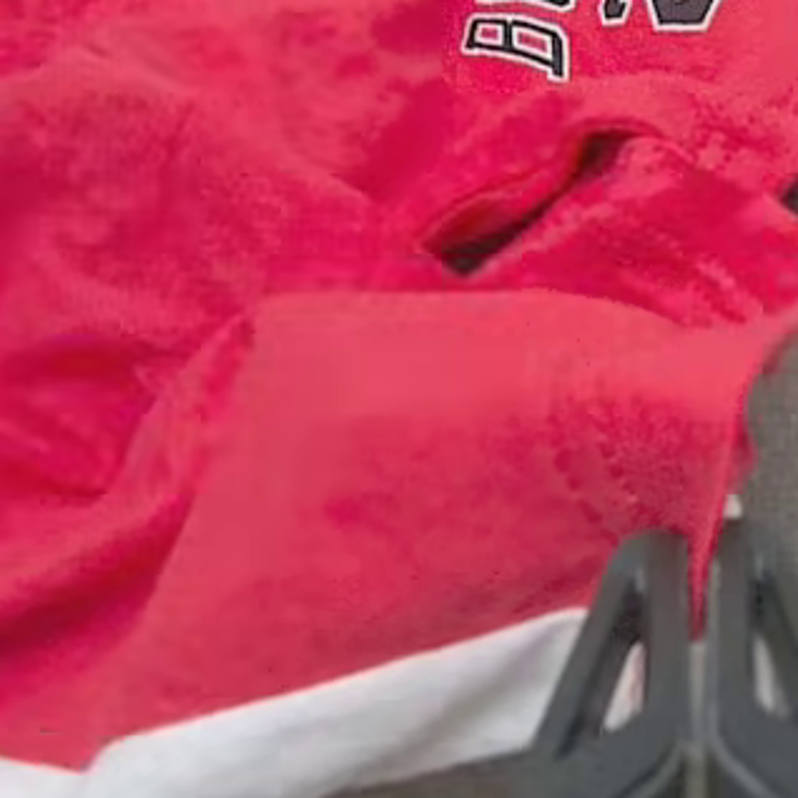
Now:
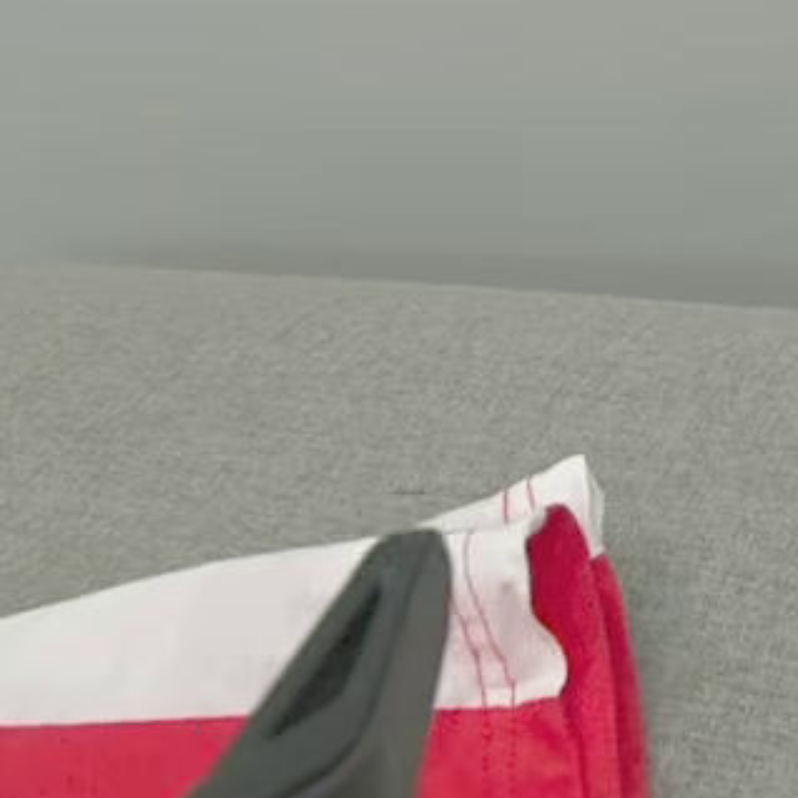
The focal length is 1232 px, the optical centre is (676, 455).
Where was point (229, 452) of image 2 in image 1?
out of view
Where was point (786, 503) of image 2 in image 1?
out of view
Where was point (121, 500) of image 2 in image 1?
out of view
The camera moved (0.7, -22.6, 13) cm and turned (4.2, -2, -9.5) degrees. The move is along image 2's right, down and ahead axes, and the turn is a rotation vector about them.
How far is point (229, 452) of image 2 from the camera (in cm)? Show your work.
Same point in image 1: out of view, so can't triangulate
Depth ≈ 31.4 cm
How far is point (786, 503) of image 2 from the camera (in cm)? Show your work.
Same point in image 1: out of view, so can't triangulate
Depth ≈ 26.6 cm
